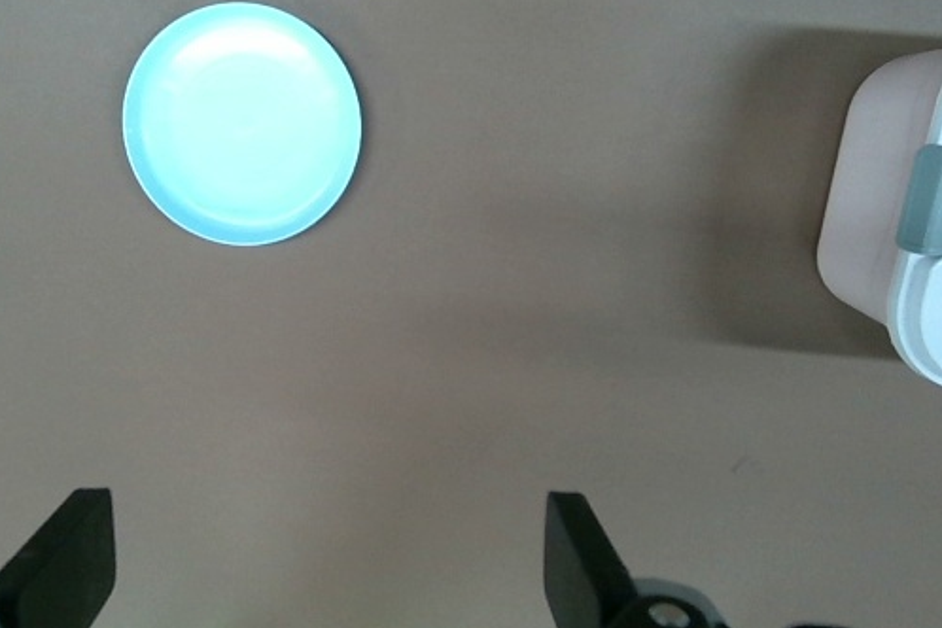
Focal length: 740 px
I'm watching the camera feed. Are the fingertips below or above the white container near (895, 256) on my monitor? below
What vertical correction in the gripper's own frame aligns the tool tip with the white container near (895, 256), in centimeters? up 3.6 centimeters
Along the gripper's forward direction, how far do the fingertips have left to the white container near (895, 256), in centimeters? 29.6 centimeters
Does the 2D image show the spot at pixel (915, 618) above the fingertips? no
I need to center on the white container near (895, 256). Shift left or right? right
